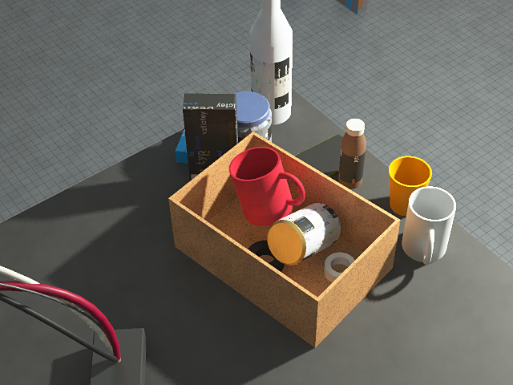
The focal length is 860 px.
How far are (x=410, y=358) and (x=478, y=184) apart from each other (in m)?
1.58

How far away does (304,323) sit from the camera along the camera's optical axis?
50.58 inches

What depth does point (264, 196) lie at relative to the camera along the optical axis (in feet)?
4.40

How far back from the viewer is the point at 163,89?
3.11 m

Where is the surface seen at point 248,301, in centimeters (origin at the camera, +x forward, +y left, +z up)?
(136.6, 1.2, -17.1)

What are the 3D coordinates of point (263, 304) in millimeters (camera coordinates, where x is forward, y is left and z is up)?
(1341, -11, -173)

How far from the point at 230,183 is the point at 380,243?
30.1 centimetres

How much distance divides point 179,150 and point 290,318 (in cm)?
41.0

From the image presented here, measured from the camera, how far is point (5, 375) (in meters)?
1.28

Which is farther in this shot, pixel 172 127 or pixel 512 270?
pixel 172 127

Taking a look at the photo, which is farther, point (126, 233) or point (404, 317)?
point (126, 233)

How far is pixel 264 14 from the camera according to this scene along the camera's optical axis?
1.48 meters

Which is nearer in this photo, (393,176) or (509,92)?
(393,176)

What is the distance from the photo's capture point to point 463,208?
270.0 centimetres

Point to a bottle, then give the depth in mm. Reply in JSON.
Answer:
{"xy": [353, 155], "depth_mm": 1463}

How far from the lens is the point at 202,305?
53.57 inches

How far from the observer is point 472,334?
131.7 cm

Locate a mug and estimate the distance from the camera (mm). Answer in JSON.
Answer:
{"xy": [427, 233], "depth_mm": 1359}

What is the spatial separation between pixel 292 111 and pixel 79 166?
135.6 cm
